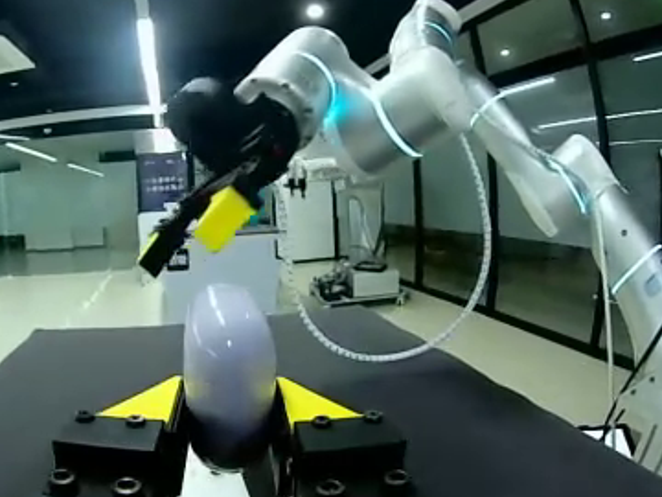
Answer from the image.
- Let me know the depth of the surface at [269, 378]. Reply in plain English.
- In this image, the depth of the surface at [269, 378] is roughly 9 cm.
- For this image, is the surface at [515, 439] less than 10 cm away from the camera? Return a boolean.
- False
- Tell me the distance from the viewpoint to the surface at [471, 34]. Reply in plain English.
- From the viewpoint of this photo, the surface at [471, 34] is 272 cm away.
- How far off is the surface at [482, 481] from whoever took this picture? Reply in plain English.
- Measured from the camera, the surface at [482, 481] is 27 cm away.
- Which one is less deep in the scene, the surface at [65, 249] or the surface at [449, 161]? Reply in plain English.
- In the comparison between the surface at [65, 249] and the surface at [449, 161], the closer to the camera is the surface at [449, 161].
